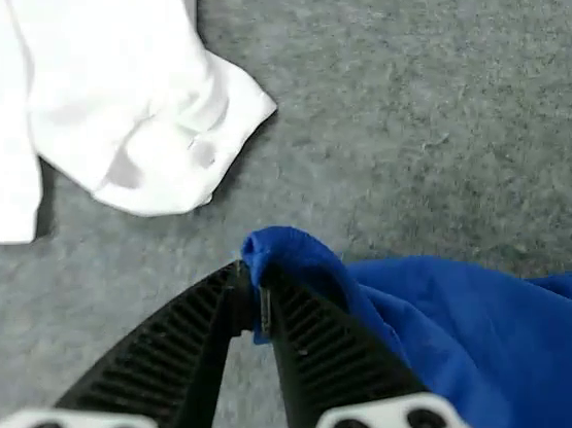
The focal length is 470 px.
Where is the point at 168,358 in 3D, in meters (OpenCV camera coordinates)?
(-0.023, 0.028, 0.091)

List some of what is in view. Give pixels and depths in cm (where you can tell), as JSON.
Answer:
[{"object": "crumpled white shirt", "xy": [109, 91], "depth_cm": 25.7}, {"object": "blue shirt", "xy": [449, 337]}]

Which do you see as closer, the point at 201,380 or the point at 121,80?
the point at 201,380

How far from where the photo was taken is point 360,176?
0.275 m

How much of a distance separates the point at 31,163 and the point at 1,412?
0.474 ft

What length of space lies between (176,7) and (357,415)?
9.94 inches

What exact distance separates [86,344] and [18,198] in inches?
3.72

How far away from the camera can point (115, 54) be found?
0.850 feet

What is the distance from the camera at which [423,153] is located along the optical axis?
275 millimetres

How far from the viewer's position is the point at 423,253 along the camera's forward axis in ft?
0.883

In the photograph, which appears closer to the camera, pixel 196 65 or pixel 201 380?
pixel 201 380

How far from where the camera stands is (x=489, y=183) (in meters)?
0.272

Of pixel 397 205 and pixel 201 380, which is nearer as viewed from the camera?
pixel 201 380

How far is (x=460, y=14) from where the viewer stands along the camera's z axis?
0.282 metres

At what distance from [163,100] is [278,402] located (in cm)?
17.8

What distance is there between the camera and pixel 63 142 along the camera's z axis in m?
0.267

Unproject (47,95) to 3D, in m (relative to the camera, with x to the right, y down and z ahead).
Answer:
(-0.137, -0.069, 0.265)

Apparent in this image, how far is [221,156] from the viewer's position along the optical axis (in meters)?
0.263
